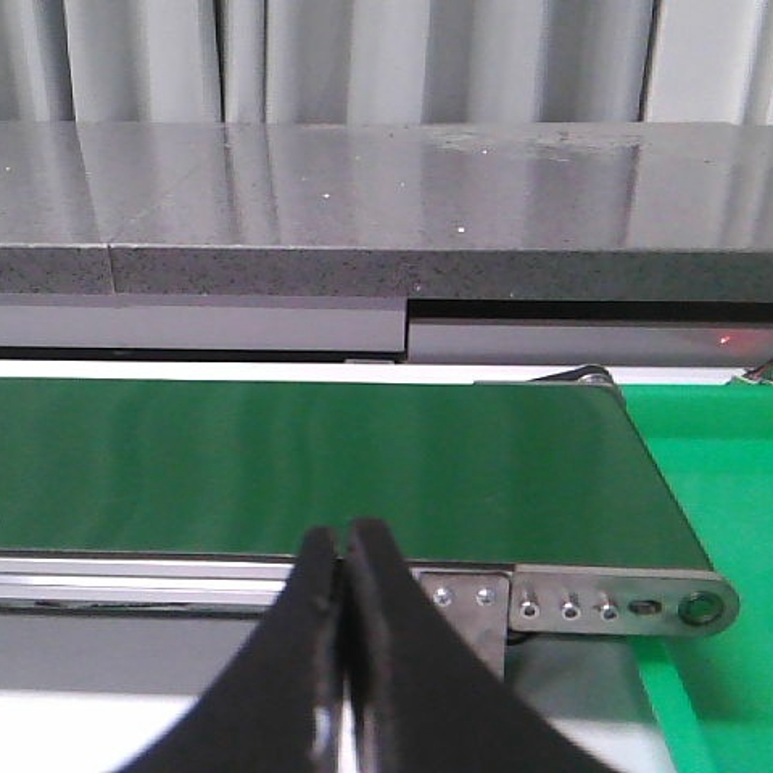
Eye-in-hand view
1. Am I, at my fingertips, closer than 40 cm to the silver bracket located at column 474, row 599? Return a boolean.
True
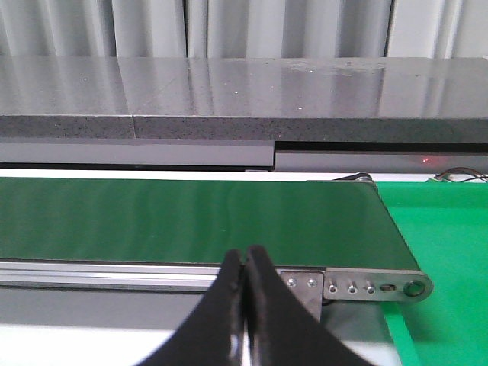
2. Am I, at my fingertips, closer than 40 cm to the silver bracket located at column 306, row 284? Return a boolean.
True
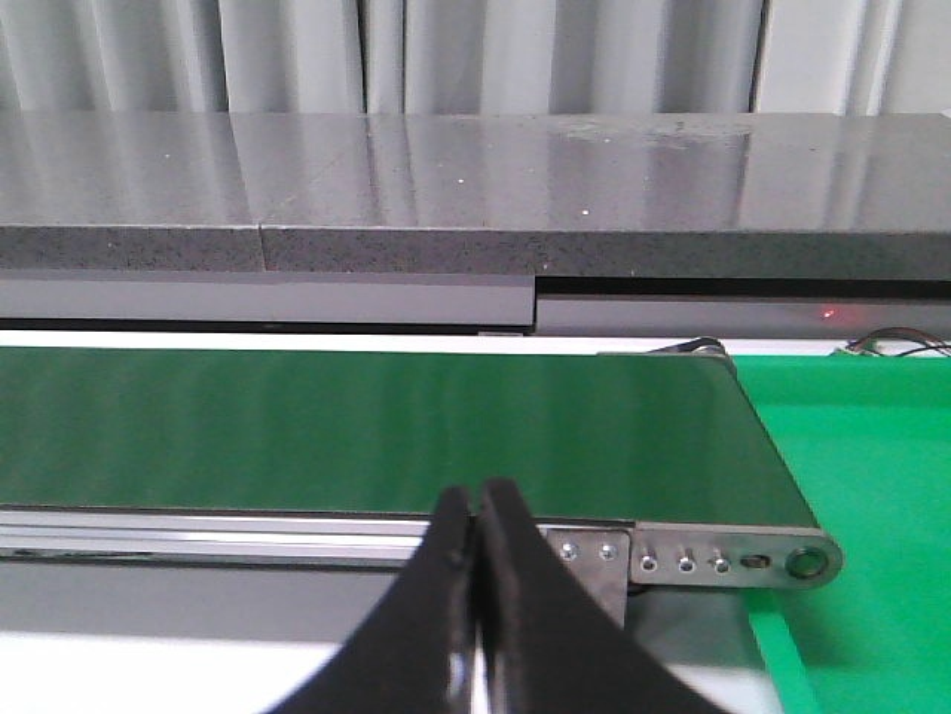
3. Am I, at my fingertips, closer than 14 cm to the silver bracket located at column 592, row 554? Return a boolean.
False
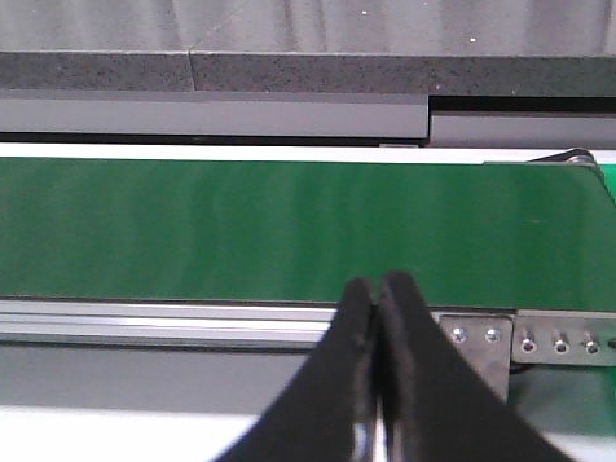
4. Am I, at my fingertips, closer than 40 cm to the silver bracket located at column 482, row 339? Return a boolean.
True
